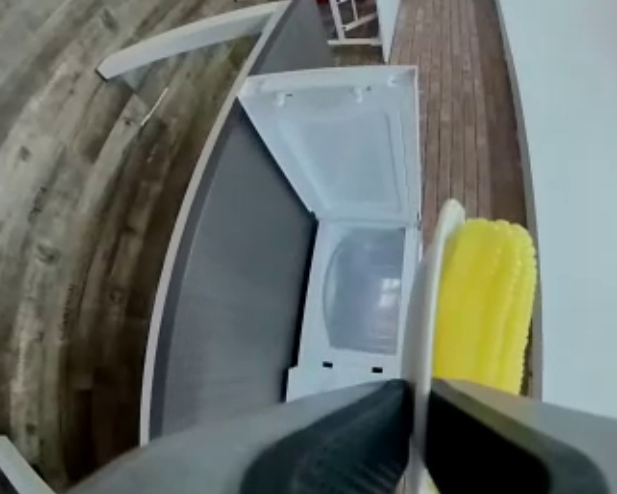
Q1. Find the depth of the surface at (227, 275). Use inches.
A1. The surface at (227, 275) appears at a camera distance of 17.0 in.

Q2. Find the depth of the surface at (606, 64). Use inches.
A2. The surface at (606, 64) appears at a camera distance of 32.5 in.

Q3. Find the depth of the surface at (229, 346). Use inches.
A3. The surface at (229, 346) appears at a camera distance of 17.2 in.

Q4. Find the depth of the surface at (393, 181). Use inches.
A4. The surface at (393, 181) appears at a camera distance of 19.0 in.

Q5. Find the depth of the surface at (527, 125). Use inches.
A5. The surface at (527, 125) appears at a camera distance of 35.5 in.

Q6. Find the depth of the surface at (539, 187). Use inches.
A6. The surface at (539, 187) appears at a camera distance of 32.2 in.

